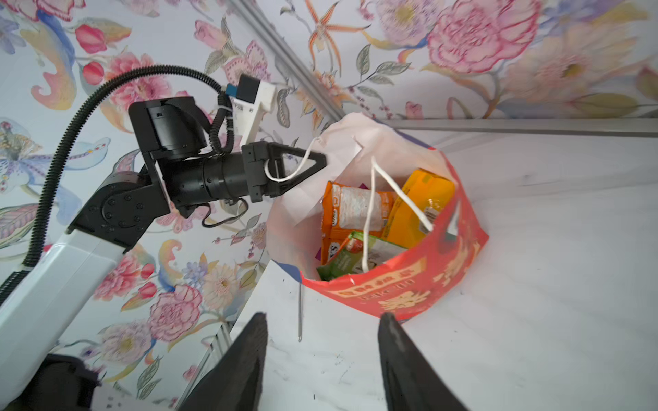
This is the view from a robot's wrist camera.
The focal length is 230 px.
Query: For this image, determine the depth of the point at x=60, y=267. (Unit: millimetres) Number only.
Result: 230
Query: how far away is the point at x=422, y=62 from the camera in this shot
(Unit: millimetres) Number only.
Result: 456
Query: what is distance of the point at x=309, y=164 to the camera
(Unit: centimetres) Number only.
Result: 32.4
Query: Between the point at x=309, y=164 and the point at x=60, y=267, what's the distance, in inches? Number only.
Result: 11.2
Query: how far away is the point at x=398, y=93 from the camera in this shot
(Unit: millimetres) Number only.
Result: 562
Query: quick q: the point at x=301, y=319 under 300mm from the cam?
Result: No
